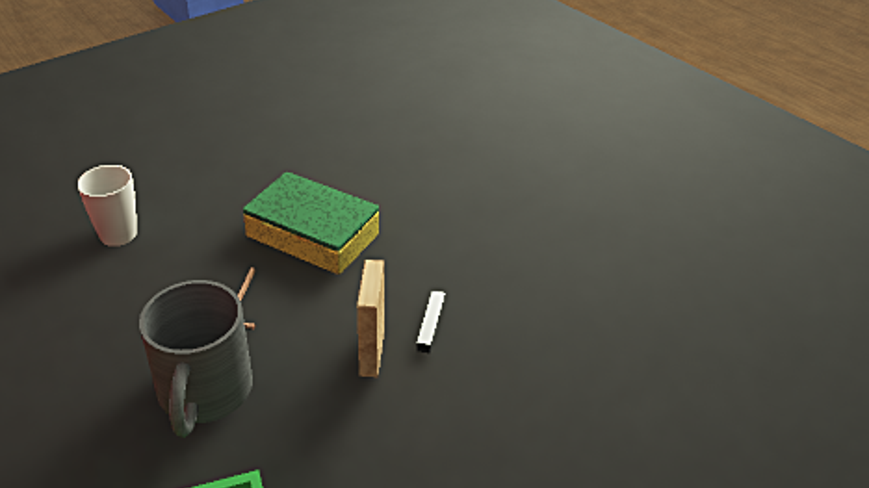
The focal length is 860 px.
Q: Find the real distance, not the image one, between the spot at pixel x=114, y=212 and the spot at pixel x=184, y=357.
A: 225 mm
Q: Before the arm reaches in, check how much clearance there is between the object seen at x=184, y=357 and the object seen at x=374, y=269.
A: 84 mm
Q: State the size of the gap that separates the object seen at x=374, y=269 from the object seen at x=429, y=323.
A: 28 mm
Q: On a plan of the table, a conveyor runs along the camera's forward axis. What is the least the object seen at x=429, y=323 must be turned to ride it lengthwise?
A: 10°
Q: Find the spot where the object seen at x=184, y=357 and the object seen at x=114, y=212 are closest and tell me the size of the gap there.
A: 153 mm
